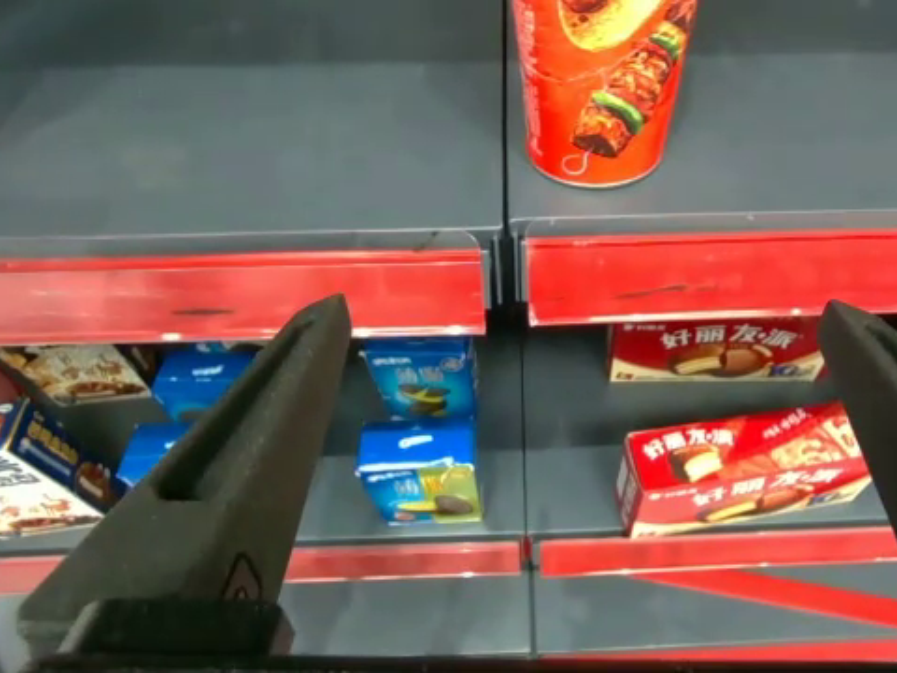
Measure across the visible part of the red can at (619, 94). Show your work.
True size ≈ 6.7 cm
Edges: (524, 94), (675, 94)
Apparent size = 675 - 524 = 151 px
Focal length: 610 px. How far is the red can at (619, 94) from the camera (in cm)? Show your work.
Distance = focal length * true size / apparent size = 610 * 6.7 / 151 = 27.1 cm
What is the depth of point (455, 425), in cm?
52.9
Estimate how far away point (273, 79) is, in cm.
34.3
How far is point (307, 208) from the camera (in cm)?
28.1
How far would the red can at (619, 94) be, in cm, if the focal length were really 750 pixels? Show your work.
Distance = focal length * true size / apparent size = 750 * 6.7 / 151 = 33.3 cm
